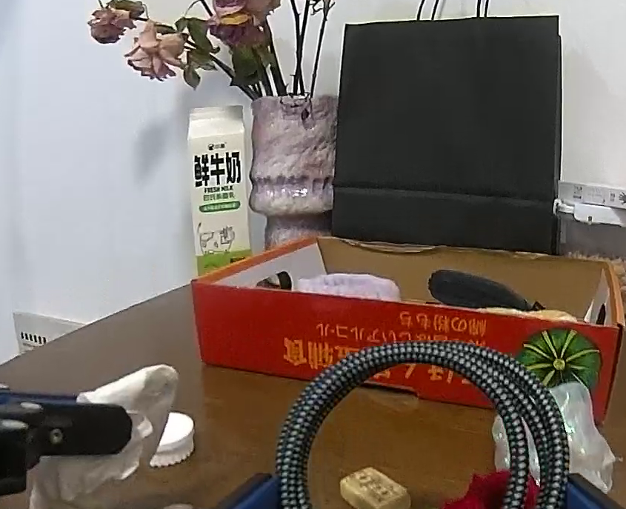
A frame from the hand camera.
[request] Let me know the depth of pixel (501, 52).
[reply] 52.8 centimetres
[request] Pixel (250, 28) closer than 100 centimetres to the lens? (Y/N)
[reply] Y
[request] What is the distance between the camera and pixel (270, 324)?
[reply] 41.4 centimetres
[request] I'd like the distance from the camera to pixel (571, 135).
[reply] 61.0 centimetres
[request] Which of these two is further from the camera: pixel (610, 271), pixel (395, 90)?
[reply] Pixel (395, 90)
[request] depth from camera for pixel (82, 348)
[reply] 51.4 centimetres
